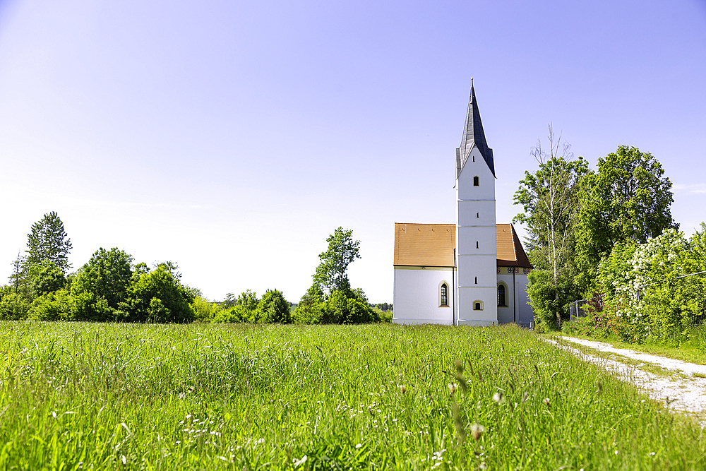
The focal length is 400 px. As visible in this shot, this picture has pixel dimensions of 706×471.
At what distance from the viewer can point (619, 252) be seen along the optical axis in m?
18.0

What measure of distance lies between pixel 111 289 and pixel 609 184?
30458 mm

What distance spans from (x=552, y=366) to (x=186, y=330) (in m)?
7.19

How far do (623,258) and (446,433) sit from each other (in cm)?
1829

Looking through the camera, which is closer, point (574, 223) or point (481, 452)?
point (481, 452)

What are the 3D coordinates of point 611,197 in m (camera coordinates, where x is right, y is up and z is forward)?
(15.95, 2.35, 24.92)

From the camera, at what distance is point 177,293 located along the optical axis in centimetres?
2523

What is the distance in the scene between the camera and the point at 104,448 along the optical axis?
8.38ft

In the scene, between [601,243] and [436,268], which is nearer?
[601,243]

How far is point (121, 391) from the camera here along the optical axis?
3.80 m

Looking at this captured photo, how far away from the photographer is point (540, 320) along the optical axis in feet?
78.9

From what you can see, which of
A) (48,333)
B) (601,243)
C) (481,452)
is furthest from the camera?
(601,243)

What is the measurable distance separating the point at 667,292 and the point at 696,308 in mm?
1540

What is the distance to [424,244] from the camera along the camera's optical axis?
39281 millimetres

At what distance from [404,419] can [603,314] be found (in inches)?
683

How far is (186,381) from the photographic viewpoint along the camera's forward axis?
15.1 ft

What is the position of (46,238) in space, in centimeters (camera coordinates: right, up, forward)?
(-4758, -44, 6284)

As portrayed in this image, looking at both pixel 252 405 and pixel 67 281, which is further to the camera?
pixel 67 281

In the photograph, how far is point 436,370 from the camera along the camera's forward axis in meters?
5.12

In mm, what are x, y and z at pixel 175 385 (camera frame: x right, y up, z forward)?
(-1985, -1681, 4520)

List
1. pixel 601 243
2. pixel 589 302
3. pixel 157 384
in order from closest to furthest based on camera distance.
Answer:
pixel 157 384 → pixel 589 302 → pixel 601 243

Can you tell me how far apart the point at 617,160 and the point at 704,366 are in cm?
2001

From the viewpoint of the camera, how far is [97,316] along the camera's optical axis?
73.7 feet
